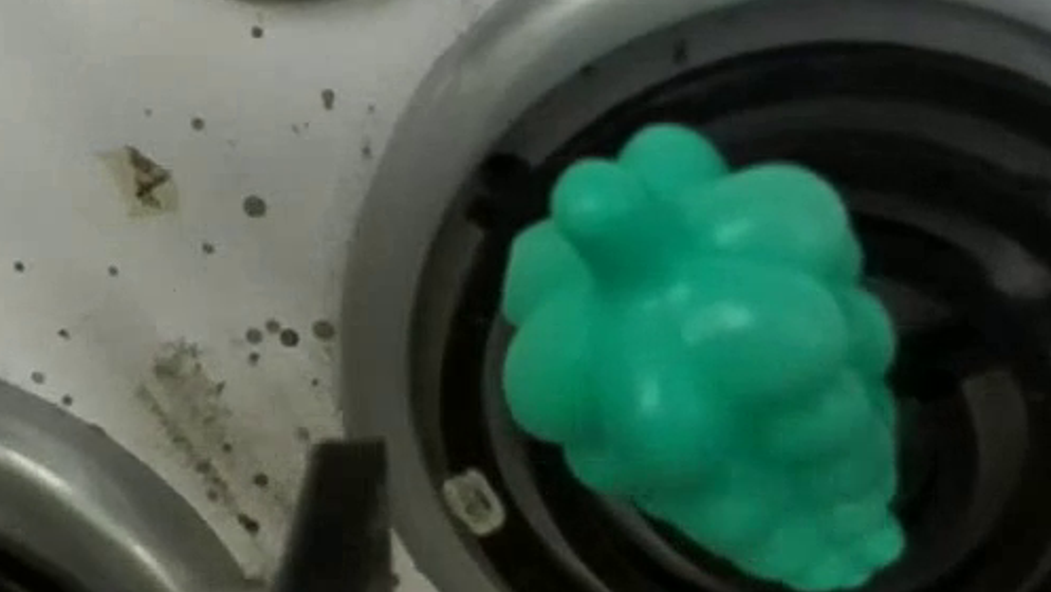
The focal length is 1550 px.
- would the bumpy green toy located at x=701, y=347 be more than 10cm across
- Nope
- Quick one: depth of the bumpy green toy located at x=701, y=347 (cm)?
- Roughly 15.3cm
